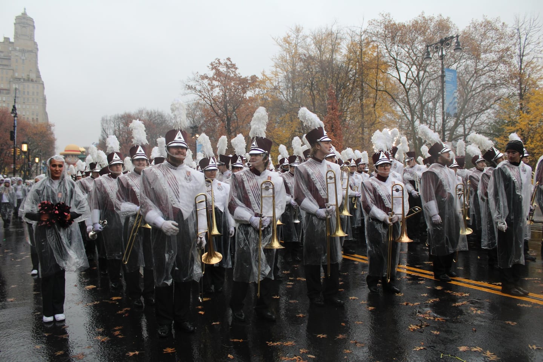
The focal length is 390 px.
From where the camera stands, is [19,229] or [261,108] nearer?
[261,108]

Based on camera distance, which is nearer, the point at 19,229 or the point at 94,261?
the point at 94,261

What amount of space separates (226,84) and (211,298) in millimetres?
25962

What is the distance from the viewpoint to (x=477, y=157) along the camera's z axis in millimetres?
11070

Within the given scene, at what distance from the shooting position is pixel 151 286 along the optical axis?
19.8ft

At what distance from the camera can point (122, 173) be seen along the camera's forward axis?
689 centimetres

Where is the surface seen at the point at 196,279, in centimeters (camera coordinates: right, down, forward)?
(-91, 119, 479)

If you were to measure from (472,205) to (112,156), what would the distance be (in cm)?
961

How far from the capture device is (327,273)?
5.74m

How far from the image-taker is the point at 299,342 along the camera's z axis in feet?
14.6

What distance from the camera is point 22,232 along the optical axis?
626 inches

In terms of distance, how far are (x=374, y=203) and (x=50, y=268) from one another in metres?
4.74

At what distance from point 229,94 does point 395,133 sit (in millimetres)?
20436

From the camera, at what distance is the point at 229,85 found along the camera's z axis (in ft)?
100

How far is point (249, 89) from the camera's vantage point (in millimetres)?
30984

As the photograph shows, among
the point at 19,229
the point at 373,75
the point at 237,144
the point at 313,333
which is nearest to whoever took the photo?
the point at 313,333

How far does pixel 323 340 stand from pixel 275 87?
92.3 feet

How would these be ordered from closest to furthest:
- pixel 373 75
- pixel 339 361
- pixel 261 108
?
pixel 339 361 < pixel 261 108 < pixel 373 75

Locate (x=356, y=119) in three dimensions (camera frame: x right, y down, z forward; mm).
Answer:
(6304, -4565, 29094)

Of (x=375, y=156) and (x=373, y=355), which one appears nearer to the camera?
(x=373, y=355)

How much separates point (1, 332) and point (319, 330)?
4.06 metres

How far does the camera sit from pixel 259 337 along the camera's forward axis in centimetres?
463

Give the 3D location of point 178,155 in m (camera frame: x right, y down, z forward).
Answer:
(-1.12, -0.31, 4.79)
